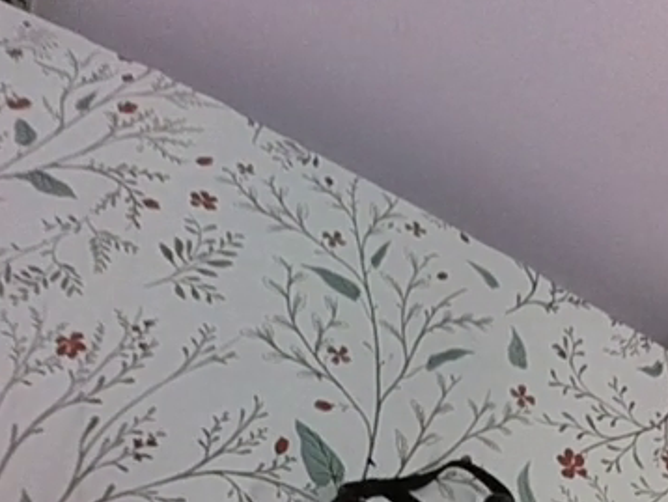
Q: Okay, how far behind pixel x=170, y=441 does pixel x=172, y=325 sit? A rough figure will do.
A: about 2in
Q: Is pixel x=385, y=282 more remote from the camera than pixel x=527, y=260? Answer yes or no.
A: no
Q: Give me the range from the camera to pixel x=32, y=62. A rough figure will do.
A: about 17in
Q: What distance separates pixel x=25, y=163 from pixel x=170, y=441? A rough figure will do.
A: about 8in
